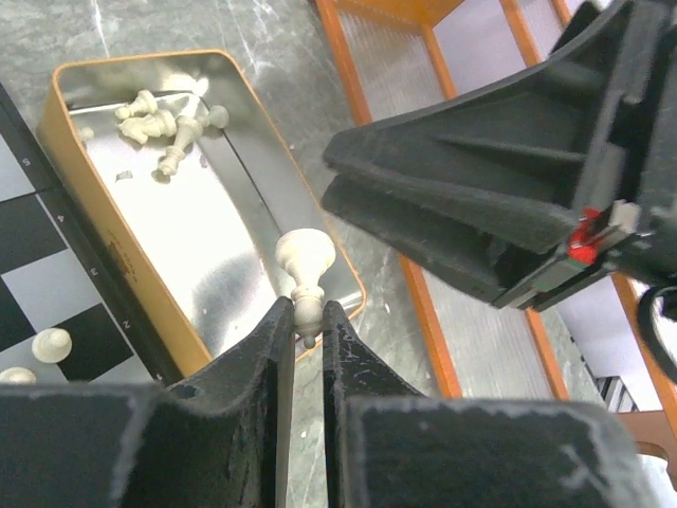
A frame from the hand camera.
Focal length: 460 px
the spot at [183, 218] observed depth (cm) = 29
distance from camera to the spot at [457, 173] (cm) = 15
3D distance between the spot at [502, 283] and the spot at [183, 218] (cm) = 20
